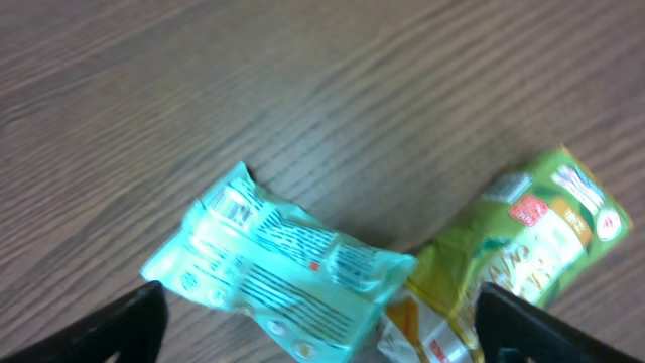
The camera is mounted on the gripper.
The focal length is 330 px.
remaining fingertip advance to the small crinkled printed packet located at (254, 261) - 0.07 meters
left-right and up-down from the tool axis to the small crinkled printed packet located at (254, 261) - left by 0.04 meters; down by 0.04 meters
